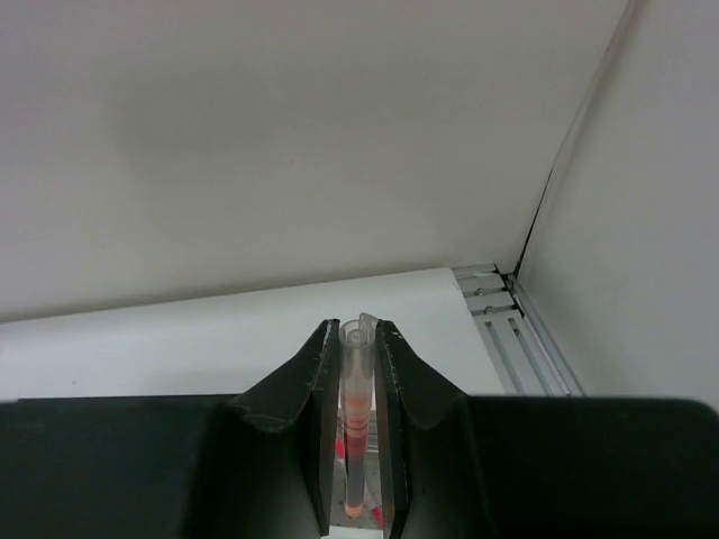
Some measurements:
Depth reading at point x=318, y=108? Estimated at 38.7 centimetres.
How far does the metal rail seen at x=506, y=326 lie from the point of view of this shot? I'd estimate 53.3 centimetres.
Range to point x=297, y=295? Looks like 53.0 centimetres.
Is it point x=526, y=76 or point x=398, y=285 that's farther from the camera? Point x=398, y=285, by depth.
